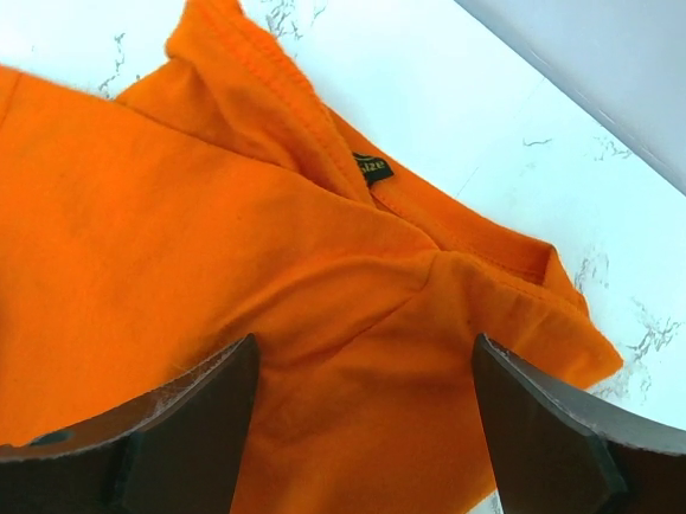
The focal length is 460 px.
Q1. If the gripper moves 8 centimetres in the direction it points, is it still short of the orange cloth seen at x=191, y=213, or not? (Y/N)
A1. N

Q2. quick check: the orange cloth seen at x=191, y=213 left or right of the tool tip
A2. left

